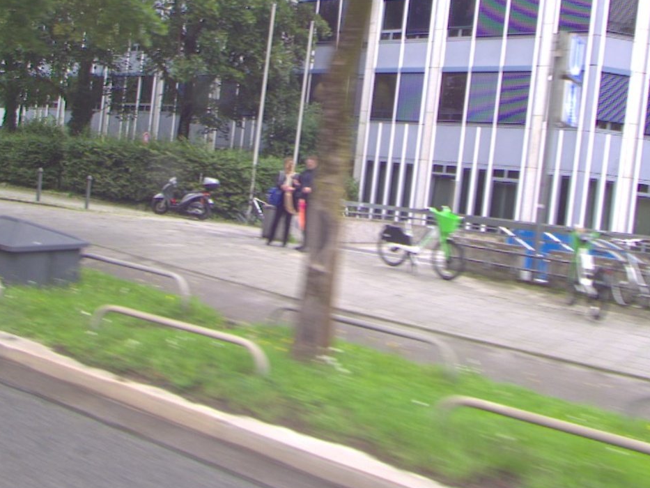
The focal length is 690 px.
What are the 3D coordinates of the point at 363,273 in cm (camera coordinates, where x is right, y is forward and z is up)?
(63, 1133, -46)

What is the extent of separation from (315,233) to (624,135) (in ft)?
67.6

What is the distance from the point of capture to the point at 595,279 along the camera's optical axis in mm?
9290

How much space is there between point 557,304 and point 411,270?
2.65 m

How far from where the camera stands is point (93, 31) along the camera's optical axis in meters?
11.7

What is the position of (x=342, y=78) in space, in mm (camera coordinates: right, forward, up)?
(140, 5477, 1284)

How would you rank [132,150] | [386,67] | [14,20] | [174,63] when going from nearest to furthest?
[14,20], [174,63], [132,150], [386,67]

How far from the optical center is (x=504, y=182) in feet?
81.4

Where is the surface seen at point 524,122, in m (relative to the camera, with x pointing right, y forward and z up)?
(7.02, 24.09, 4.11)

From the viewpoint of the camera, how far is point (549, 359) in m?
7.11

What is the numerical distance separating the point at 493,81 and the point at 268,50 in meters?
8.24

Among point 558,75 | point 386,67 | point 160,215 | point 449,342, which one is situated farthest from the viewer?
point 386,67

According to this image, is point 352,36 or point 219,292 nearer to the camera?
point 352,36

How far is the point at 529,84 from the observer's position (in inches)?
947

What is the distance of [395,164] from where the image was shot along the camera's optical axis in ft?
89.7

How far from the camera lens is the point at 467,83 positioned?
83.8 ft

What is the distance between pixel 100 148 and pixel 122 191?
165 centimetres

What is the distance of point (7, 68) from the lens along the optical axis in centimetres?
2795

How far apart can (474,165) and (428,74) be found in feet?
13.0

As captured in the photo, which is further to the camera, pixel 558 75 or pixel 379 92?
pixel 379 92

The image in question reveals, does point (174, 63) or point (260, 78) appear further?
point (260, 78)

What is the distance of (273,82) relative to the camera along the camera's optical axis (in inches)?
936

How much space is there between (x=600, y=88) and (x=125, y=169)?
16699 mm
